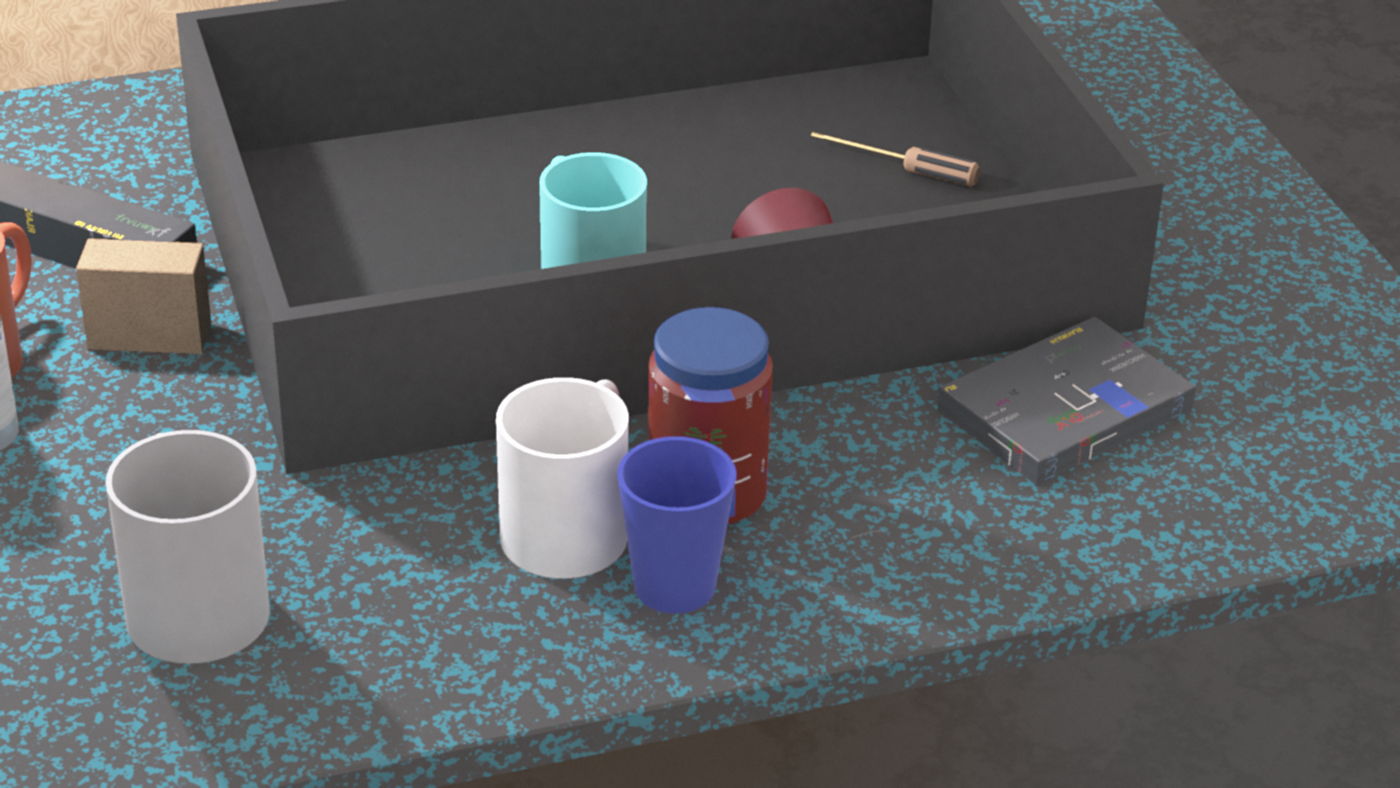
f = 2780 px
> Between the box at (144, 296) and the mug at (189, 562), what's the distance? Reply in plain English.
The vector from the box at (144, 296) to the mug at (189, 562) has a length of 0.32 m.
> how wide the mug at (189, 562) is? Reply in plain English.
For the mug at (189, 562), the width is 0.08 m.
> width of the box at (144, 296)? Reply in plain English.
The width of the box at (144, 296) is 0.09 m.
> How long is the mug at (189, 562), measured along its longest visible side? Reply in plain English.
Lengthwise, the mug at (189, 562) comes in at around 0.14 m.
